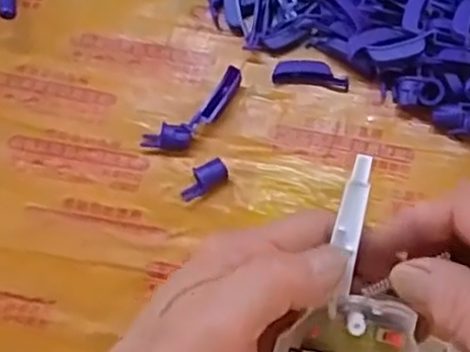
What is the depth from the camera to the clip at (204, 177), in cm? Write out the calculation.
Edge pixels: (180, 193), (228, 169)
Actual size parallel to the image plane ≈ 2.9 cm
Size in the image = √((228 − 180)² + (193 − 169)²) = 54 px
Focal length ≈ 670 px
Distance from the camera = focal length × actual size ÷ size in the image = 670 × 2.9 ÷ 54 = 36.0 cm
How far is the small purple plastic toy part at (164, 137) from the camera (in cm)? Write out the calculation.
Edge pixels: (142, 136), (193, 138)
Actual size parallel to the image plane ≈ 2.8 cm
Size in the image = √((193 − 142)² + (138 − 136)²) = 51 px
Distance from the camera = focal length × actual size ÷ size in the image = 670 × 2.8 ÷ 51 = 36.8 cm
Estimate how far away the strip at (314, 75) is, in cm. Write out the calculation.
Edge pixels: (272, 70), (348, 80)
Actual size parallel to the image plane ≈ 4.4 cm
Size in the image = √((348 − 272)² + (80 − 70)²) = 77 px
Distance from the camera = focal length × actual size ÷ size in the image = 670 × 4.4 ÷ 77 = 38.3 cm
